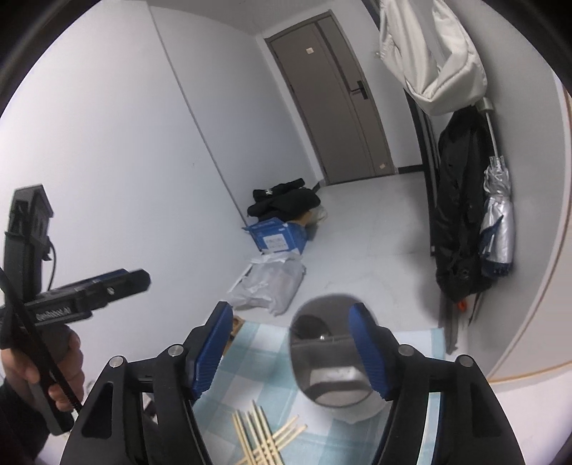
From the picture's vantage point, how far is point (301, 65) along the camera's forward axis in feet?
5.96

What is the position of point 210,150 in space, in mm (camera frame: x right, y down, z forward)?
(-524, -630, 1254)

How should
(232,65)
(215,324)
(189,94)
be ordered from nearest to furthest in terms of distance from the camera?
(215,324) < (189,94) < (232,65)

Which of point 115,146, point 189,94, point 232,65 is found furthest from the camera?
point 232,65

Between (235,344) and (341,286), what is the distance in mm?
768

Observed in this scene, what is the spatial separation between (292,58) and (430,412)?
9.372 ft

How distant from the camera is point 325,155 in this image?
2.43 m

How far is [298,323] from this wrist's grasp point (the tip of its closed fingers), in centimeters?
14.3

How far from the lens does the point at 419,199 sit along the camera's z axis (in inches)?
60.63

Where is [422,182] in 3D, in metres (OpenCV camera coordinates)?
(1.249, -0.630, 1.771)

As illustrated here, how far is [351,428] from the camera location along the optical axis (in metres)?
0.24

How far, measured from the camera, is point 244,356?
0.44 meters

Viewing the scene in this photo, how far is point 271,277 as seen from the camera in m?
1.21

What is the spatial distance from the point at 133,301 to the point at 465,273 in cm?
121.0

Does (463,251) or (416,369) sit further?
(463,251)

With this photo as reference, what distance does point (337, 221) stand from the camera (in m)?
1.75

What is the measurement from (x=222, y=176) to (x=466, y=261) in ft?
4.52

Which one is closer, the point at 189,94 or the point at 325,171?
the point at 189,94

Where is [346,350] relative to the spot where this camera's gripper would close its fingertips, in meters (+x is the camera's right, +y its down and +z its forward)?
(0.064, 0.085, 0.107)

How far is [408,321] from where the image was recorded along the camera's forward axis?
0.79m

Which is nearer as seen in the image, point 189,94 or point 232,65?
point 189,94

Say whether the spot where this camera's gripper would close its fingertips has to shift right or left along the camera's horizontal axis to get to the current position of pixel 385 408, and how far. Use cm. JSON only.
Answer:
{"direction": "right", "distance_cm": 14.0}

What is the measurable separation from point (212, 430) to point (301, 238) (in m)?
1.36

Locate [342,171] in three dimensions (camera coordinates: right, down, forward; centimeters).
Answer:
(60.2, -90.9, 247.0)

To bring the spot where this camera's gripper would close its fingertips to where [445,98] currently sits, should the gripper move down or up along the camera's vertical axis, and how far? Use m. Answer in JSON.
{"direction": "up", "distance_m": 0.282}

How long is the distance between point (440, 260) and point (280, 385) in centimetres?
45.1

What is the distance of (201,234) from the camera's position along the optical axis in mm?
1185
